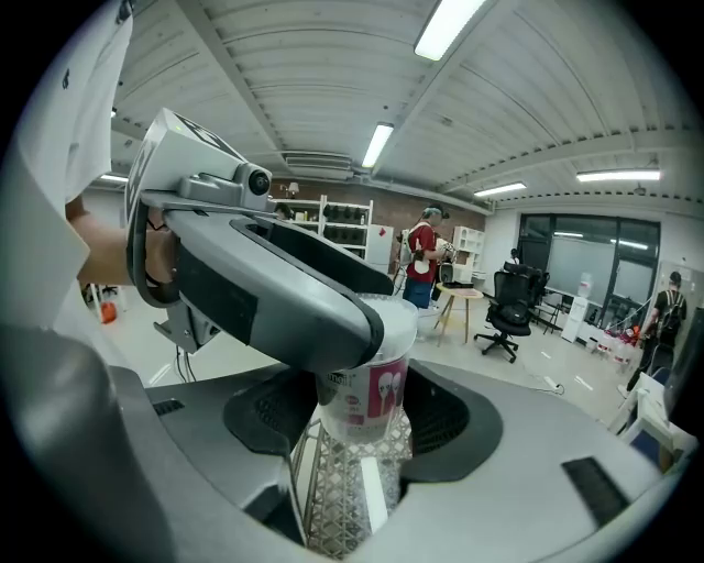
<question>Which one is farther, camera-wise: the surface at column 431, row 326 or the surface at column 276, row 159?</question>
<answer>The surface at column 276, row 159</answer>
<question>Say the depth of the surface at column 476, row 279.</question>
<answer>Approximately 4.31 metres</answer>
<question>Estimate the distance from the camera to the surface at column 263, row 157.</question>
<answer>Approximately 2.75 metres</answer>
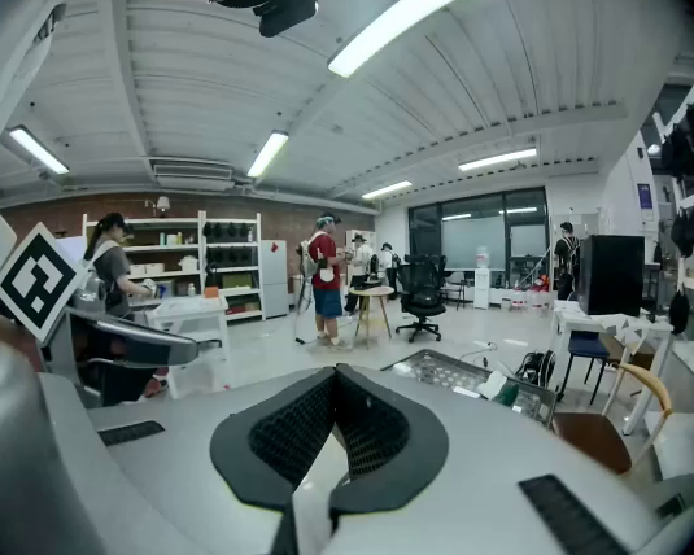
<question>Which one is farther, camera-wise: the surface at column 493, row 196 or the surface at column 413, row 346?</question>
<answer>The surface at column 493, row 196</answer>
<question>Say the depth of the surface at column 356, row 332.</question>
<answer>Approximately 2.80 metres</answer>
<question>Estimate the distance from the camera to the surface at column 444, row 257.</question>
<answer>Approximately 4.33 metres</answer>
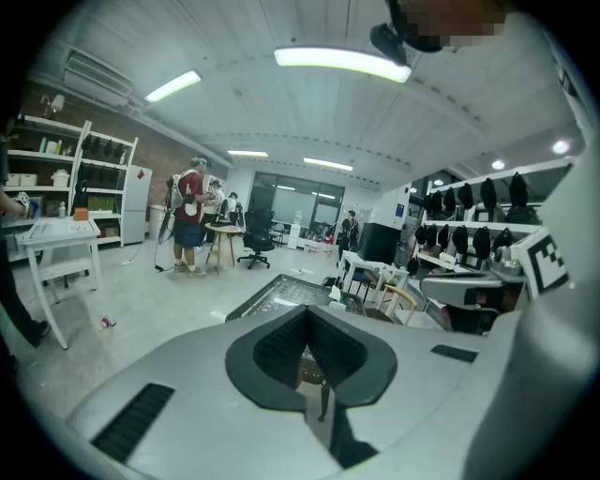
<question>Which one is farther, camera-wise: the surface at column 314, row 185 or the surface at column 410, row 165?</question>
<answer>The surface at column 314, row 185</answer>
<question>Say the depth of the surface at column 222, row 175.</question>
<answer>Approximately 4.67 metres</answer>
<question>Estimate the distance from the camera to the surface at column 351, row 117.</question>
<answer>Approximately 1.83 metres</answer>
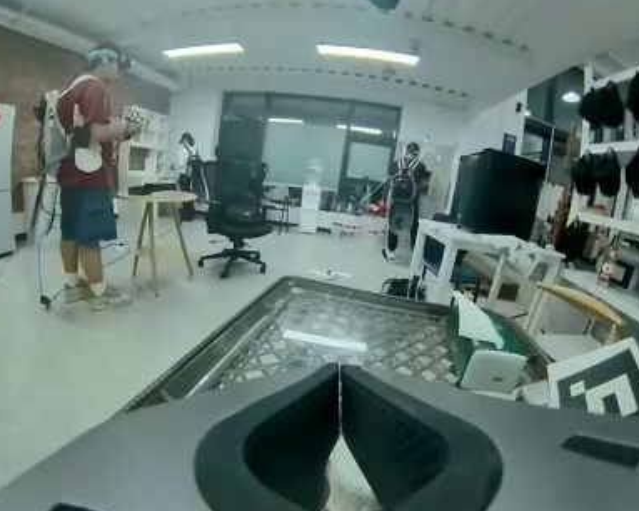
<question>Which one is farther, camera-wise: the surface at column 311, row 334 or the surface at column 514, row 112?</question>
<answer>The surface at column 514, row 112</answer>
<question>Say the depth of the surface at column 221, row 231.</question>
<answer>Approximately 2.10 metres</answer>
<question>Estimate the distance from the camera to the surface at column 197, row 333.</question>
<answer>Approximately 1.39 metres</answer>
